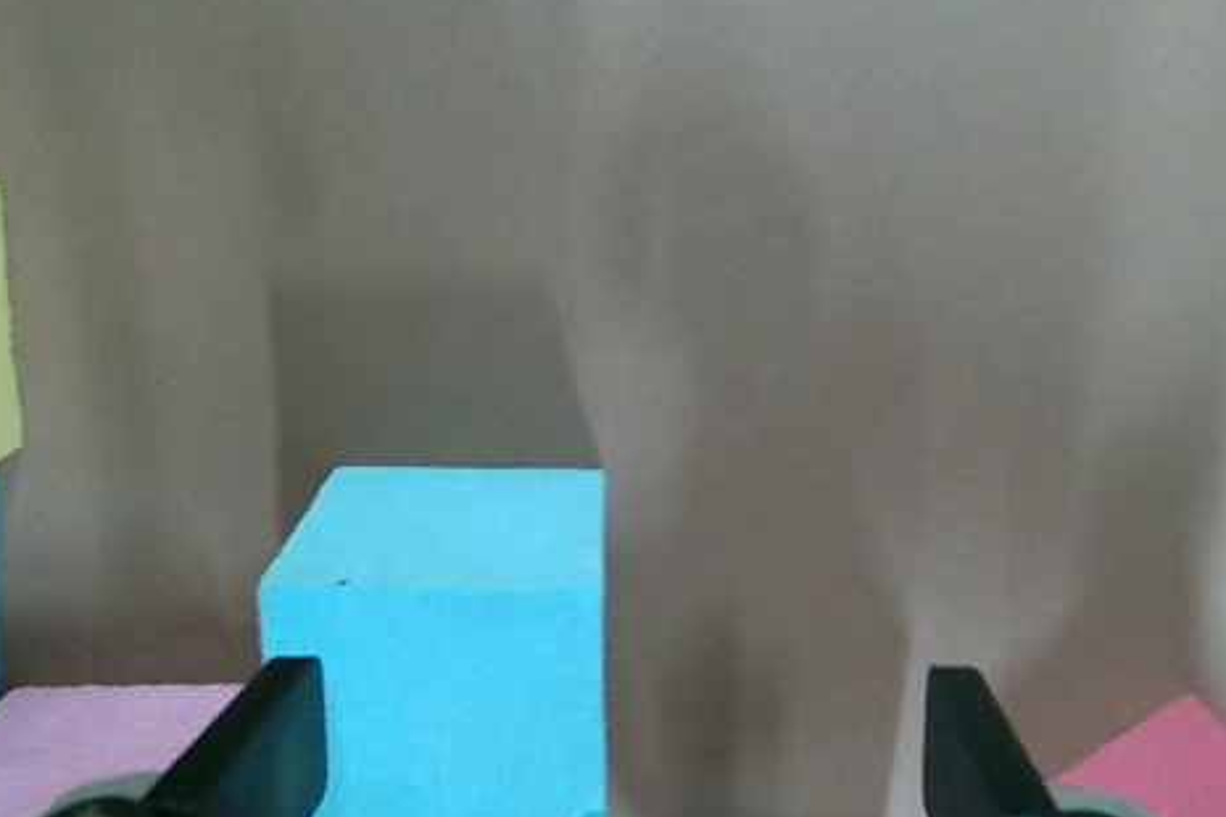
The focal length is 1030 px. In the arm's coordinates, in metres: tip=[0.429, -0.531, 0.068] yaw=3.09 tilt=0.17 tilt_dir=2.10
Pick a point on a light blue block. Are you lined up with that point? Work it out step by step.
Light blue block: at (441, 649)
Spot straight below the gripper: (616, 529)
Gap right in the image ≈ -0.031 m
Gap up in the image ≈ 0.007 m, ignoring height (the point only appears below the landing spot because of the viewpoint)
Image right, in the arm's axes = (cos(yaw), sin(yaw)) = (cos(3.09), sin(3.09)) = (-0.999, 0.052)
Image up, in the arm's axes = (-sin(yaw), cos(yaw)) = (-0.052, -0.999)
Move = gap right × image right + gap up × image up = -0.031 × (-0.999, 0.052) + 0.007 × (-0.052, -0.999) = (0.031, -0.009) m
Target = tip + move = (0.429, -0.531) + (0.031, -0.009) = (0.460, -0.540) m
Length of the move = √(0.031² + (-0.009)²) = 0.032 m
Lined up (within 0.02 m)? 0.032 ≥ 0.02, so no
